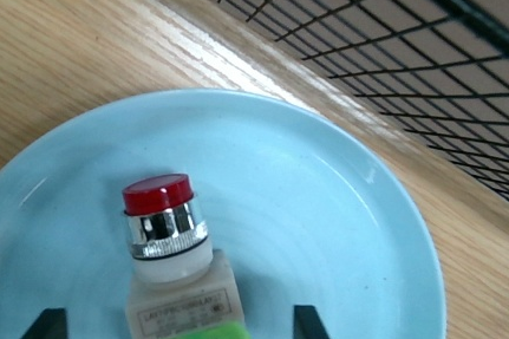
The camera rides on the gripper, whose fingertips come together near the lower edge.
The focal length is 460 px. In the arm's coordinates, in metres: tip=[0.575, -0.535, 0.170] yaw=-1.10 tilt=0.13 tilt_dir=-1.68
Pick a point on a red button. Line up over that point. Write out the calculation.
Red button: at (176, 292)
Where the gripper would land: (181, 323)
Gap right in the image: about -0.002 m
Gap up in the image: about 0.017 m
Image right, in the arm's axes = (cos(yaw), sin(yaw)) = (cos(-1.10), sin(-1.10)) = (0.454, -0.891)
Image up, in the arm's axes = (-sin(yaw), cos(yaw)) = (0.891, 0.454)
Move = gap right * image right + gap up * image up = -0.002 * (0.454, -0.891) + 0.017 * (0.891, 0.454) = (0.014, 0.010) m
Target = tip + move = (0.575, -0.535) + (0.014, 0.010) = (0.589, -0.525) m
Length of the move = sqrt(0.014^2 + 0.010^2) = 0.017 m
Lined up before the move (within 0.02 m)? 0.017 < 0.02, so yes
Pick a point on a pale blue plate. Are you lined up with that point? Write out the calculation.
Pale blue plate: at (335, 217)
Where the gripper would land: (181, 323)
Gap right in the image: about 0.063 m
Gap up in the image: about 0.031 m
Image right, in the arm's axes = (cos(yaw), sin(yaw)) = (cos(-1.10), sin(-1.10)) = (0.454, -0.891)
Image up, in the arm's axes = (-sin(yaw), cos(yaw)) = (0.891, 0.454)
Move = gap right * image right + gap up * image up = 0.063 * (0.454, -0.891) + 0.031 * (0.891, 0.454) = (0.056, -0.042) m
Target = tip + move = (0.575, -0.535) + (0.056, -0.042) = (0.631, -0.577) m
Length of the move = sqrt(0.056^2 + (-0.042)^2) = 0.070 m
Lined up (within 0.02 m)? 0.070 >= 0.02, so no
